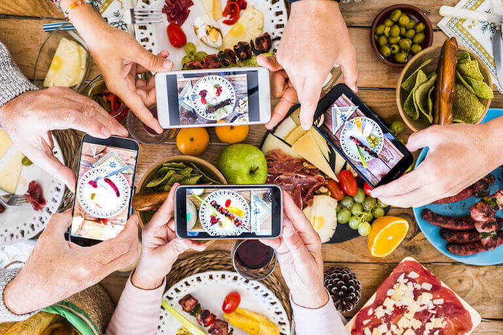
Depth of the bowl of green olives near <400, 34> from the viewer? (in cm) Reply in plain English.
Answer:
Roughly 63 cm.
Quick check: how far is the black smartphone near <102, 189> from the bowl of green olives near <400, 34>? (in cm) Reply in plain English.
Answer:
I get 50 cm.
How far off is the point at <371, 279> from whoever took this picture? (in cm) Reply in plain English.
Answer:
Around 69 cm.
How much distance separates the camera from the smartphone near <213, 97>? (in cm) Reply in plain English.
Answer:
Around 58 cm.
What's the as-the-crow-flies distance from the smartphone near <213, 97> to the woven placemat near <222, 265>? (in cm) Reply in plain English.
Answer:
roughly 27 cm
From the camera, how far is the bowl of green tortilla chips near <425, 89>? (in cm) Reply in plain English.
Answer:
Estimated at 59 cm.
